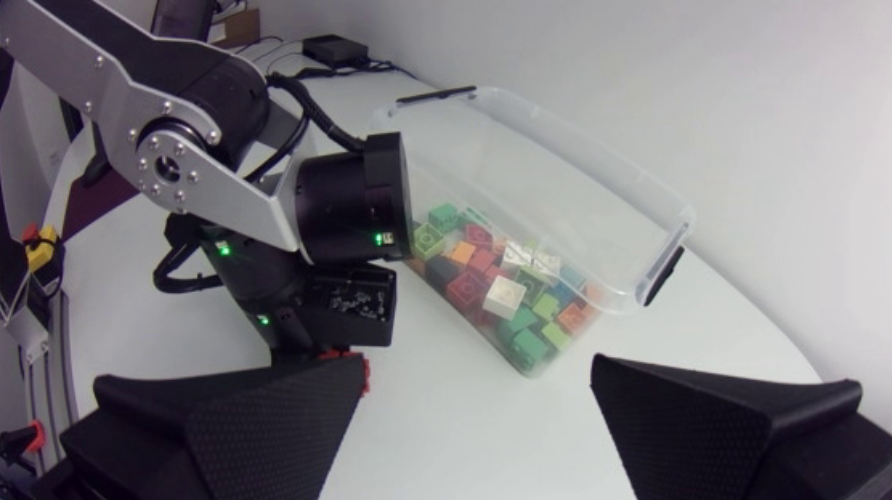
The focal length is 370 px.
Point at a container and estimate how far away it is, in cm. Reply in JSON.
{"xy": [559, 265], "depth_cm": 22.5}
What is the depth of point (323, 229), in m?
0.16
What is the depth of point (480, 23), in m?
0.66
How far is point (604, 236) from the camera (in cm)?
38.6
